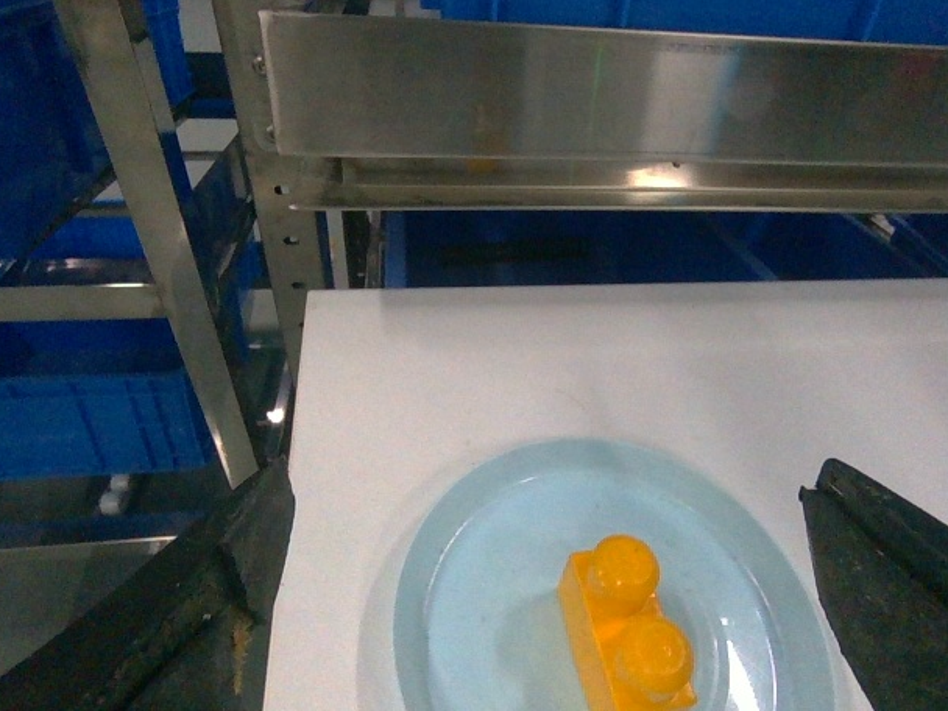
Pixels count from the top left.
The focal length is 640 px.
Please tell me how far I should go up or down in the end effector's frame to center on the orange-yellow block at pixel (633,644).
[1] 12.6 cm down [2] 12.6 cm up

1

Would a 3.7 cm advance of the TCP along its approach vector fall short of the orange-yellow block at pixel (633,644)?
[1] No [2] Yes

2

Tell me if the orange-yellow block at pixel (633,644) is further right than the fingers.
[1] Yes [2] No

1

